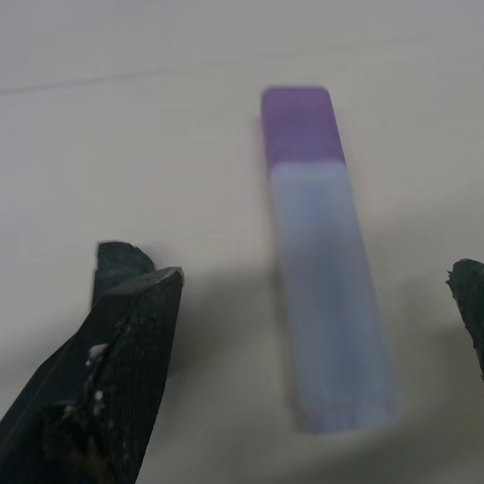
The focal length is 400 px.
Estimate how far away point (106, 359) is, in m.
0.063
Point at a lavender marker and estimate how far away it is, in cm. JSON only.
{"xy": [323, 272], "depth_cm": 11.6}
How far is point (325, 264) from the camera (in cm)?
11.7
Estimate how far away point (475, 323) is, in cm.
8.9
